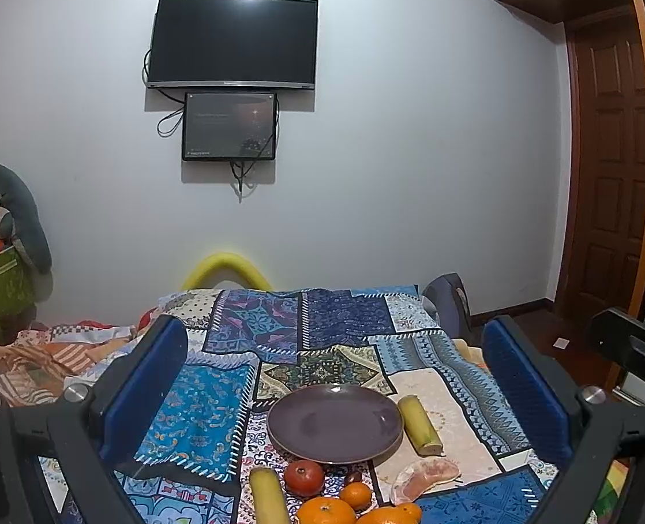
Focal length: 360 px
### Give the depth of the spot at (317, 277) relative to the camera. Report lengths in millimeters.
1693

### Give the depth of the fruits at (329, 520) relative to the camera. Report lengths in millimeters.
291

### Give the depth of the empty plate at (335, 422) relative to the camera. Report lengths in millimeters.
498

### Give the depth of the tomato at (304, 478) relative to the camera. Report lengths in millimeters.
359

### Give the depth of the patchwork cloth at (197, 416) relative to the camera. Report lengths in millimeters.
468

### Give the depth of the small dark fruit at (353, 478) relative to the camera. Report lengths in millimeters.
380

